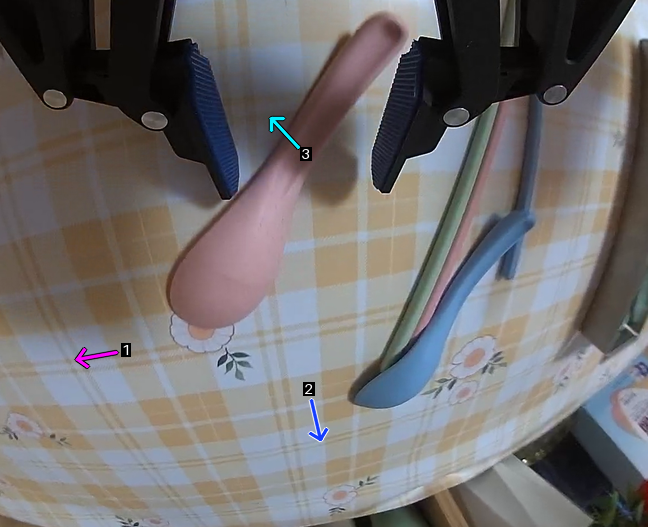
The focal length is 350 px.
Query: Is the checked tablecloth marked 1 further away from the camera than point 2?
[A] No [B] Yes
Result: [A] No
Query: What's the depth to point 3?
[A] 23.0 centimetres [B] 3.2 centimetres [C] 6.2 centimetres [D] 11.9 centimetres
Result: [D] 11.9 centimetres
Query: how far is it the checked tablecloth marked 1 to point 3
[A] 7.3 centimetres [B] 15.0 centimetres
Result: [B] 15.0 centimetres
